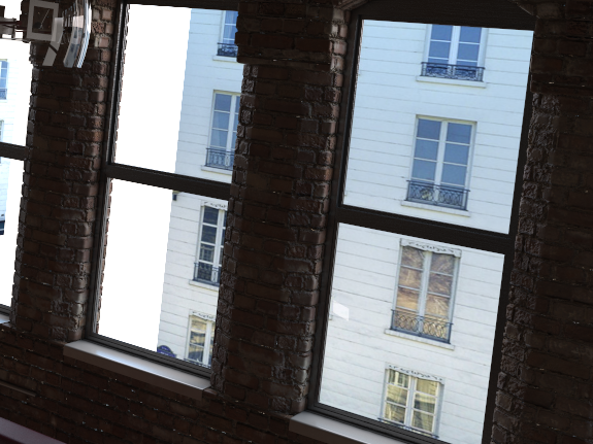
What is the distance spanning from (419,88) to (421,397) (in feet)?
4.78

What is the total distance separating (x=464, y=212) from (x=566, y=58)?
88 cm

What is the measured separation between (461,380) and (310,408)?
0.80 meters

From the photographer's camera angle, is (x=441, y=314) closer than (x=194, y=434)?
Yes

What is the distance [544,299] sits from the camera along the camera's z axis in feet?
13.1

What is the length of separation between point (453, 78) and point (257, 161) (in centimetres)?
104

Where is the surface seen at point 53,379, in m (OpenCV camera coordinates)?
(-1.41, 0.91, 5.31)

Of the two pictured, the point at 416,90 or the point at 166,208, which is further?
the point at 166,208

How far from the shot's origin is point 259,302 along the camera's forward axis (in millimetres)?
4627

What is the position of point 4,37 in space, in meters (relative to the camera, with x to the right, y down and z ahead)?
(-0.75, -0.47, 2.28)

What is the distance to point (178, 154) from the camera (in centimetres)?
501

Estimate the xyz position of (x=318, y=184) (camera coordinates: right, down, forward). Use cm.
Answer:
(10, -18, 449)

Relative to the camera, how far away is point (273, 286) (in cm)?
459

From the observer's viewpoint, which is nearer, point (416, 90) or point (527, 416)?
point (527, 416)

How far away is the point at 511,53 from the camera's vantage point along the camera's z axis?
163 inches

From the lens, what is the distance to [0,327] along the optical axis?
548 centimetres

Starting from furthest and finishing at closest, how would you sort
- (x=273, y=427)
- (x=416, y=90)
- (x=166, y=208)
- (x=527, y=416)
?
(x=166, y=208) → (x=273, y=427) → (x=416, y=90) → (x=527, y=416)

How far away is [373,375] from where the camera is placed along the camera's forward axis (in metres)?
4.57

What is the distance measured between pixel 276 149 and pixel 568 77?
4.64ft

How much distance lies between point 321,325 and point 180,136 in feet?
4.21

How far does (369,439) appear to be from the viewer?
448 cm

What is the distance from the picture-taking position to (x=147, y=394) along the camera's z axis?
16.4 feet

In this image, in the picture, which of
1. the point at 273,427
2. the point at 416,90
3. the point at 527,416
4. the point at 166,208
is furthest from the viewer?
the point at 166,208
